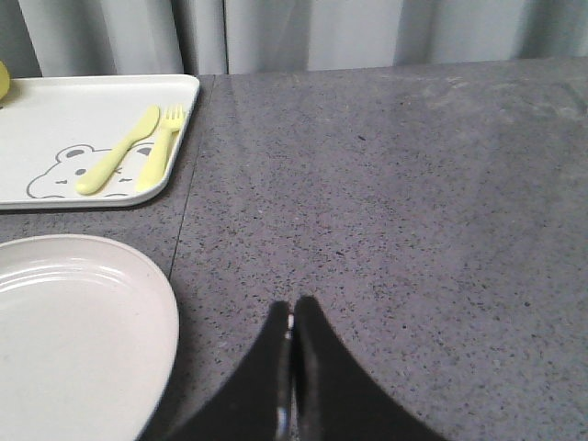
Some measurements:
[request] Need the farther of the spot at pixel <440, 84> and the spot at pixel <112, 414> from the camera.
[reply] spot at pixel <440, 84>
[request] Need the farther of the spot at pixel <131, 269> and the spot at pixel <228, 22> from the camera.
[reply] spot at pixel <228, 22>
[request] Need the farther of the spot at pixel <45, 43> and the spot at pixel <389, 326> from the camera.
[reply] spot at pixel <45, 43>
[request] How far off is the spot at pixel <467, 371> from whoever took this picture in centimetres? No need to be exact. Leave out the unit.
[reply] 26
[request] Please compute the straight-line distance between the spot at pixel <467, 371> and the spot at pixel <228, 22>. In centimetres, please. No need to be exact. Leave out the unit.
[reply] 51
